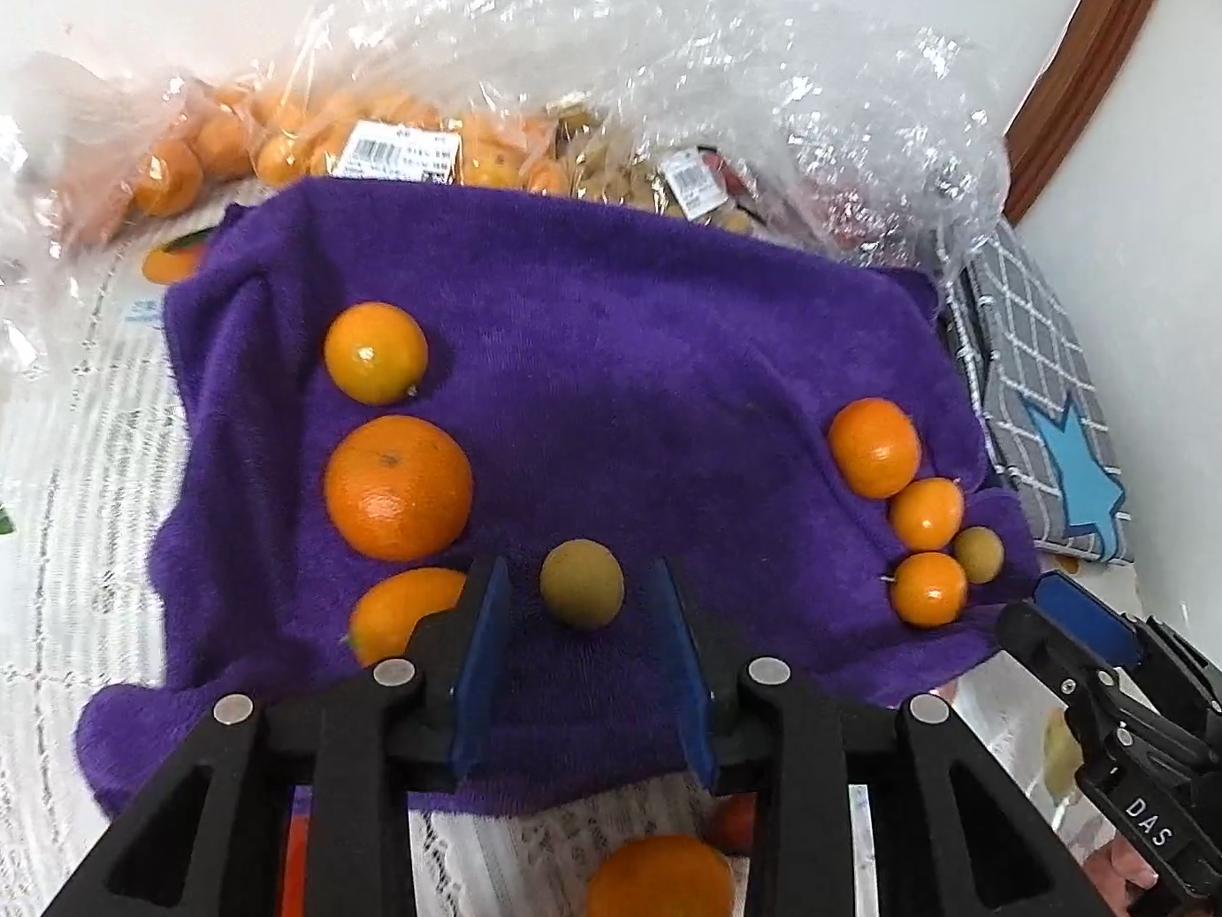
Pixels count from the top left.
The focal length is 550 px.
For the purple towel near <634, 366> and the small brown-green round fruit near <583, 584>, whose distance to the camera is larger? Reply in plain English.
As for the purple towel near <634, 366> and the small brown-green round fruit near <583, 584>, the farther away is the purple towel.
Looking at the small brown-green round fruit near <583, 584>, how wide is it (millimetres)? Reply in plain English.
The real-world width of the small brown-green round fruit near <583, 584> is close to 23 millimetres.
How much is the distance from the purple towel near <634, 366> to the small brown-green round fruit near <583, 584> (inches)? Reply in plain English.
The straight-line distance between the purple towel near <634, 366> and the small brown-green round fruit near <583, 584> is 4.1 inches.
